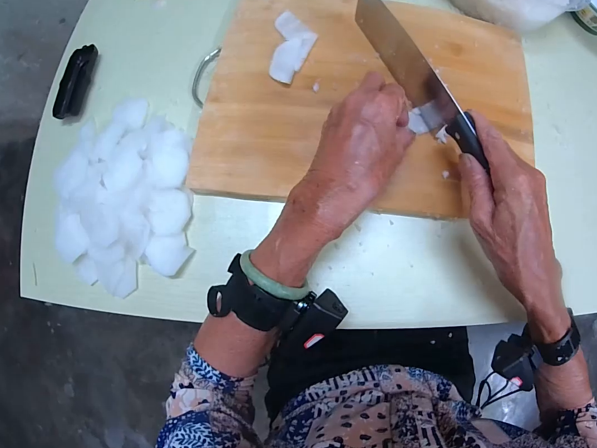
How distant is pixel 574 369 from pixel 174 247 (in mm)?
441

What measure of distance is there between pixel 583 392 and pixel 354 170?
344 mm

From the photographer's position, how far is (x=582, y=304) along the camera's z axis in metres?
0.31

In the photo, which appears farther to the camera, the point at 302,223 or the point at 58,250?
the point at 58,250

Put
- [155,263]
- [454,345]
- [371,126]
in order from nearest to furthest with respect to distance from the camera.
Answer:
[371,126] → [155,263] → [454,345]

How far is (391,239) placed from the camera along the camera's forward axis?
1.115ft

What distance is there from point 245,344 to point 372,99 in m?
0.23

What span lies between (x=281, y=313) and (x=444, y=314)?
6.74 inches

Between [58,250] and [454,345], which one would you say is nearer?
[58,250]

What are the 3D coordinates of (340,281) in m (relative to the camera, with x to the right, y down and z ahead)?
(0.041, 0.058, 0.337)

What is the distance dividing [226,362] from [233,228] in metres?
0.13

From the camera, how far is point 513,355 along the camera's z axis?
25.4 cm

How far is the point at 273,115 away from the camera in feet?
1.12

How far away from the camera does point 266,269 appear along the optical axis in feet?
0.88

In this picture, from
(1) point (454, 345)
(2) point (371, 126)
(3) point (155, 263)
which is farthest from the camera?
(1) point (454, 345)

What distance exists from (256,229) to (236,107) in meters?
0.13

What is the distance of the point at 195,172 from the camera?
347 mm

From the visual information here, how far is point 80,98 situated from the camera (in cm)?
37.1

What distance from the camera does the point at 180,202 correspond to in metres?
0.34

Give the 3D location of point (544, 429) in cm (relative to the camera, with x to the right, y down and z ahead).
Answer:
(25.9, 22.7, 25.1)

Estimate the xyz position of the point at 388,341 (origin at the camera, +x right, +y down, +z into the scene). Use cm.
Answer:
(13.3, 18.0, 48.7)

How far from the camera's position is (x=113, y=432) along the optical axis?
3.229 ft
